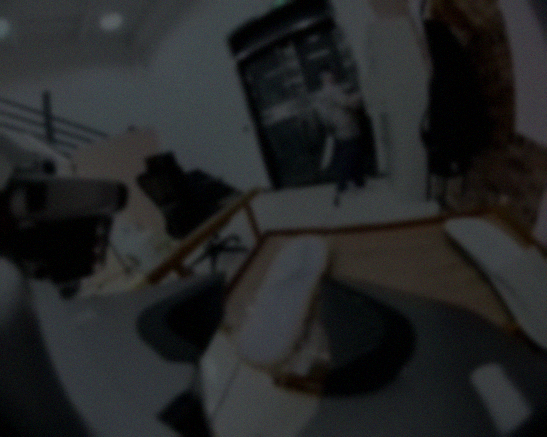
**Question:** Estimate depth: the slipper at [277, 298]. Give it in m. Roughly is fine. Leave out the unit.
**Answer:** 0.3

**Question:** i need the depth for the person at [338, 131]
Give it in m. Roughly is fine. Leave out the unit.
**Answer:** 1.6

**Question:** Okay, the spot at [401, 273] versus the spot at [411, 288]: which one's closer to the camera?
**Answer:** spot at [411, 288]

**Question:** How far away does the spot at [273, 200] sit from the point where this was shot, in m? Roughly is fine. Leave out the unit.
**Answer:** 2.8

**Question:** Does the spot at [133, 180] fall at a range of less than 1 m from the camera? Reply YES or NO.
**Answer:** NO

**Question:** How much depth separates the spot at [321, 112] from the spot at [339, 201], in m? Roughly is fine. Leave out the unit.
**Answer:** 0.4

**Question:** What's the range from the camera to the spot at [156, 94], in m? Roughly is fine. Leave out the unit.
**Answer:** 2.8

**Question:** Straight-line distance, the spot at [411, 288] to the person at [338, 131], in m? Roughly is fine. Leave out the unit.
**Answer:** 1.9

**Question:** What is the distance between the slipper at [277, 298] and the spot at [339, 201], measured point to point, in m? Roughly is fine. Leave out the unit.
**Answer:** 2.0

